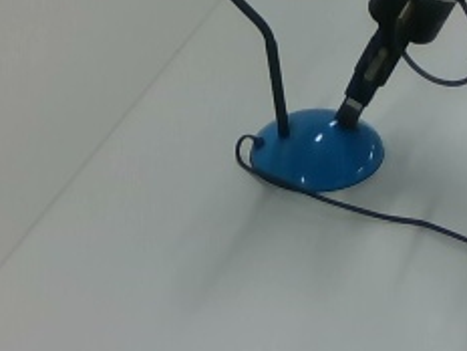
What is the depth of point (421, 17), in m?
1.144
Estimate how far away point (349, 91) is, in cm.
120.4
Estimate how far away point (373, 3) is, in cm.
116.7
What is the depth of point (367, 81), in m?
1.165
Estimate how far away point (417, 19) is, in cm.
114.5
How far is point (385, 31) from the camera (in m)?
1.160
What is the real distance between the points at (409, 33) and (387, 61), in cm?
3.5
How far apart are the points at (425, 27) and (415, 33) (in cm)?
1.1
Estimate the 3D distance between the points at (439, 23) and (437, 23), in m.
0.003
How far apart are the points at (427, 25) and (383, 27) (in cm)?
4.1
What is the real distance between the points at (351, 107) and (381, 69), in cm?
6.7
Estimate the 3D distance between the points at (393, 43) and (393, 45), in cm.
0.2
